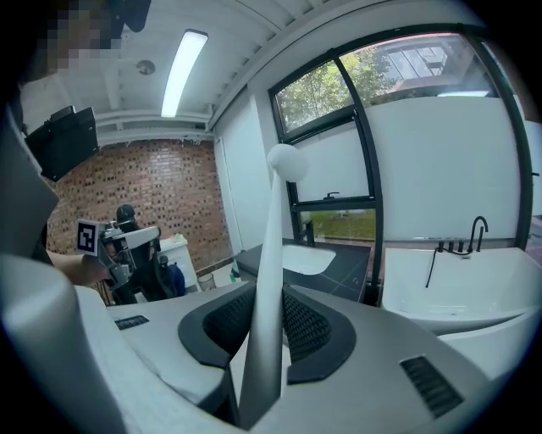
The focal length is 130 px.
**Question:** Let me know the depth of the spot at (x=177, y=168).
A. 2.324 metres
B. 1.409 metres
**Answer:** A. 2.324 metres

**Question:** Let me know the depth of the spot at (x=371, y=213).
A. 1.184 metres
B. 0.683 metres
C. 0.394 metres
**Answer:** A. 1.184 metres

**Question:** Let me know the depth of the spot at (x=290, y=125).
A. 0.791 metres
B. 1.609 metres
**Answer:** B. 1.609 metres

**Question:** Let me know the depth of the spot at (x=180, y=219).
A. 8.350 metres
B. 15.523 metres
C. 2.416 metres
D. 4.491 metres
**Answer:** C. 2.416 metres

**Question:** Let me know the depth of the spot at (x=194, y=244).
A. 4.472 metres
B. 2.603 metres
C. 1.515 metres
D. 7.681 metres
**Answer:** B. 2.603 metres

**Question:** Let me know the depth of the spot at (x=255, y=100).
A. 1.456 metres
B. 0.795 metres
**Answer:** A. 1.456 metres

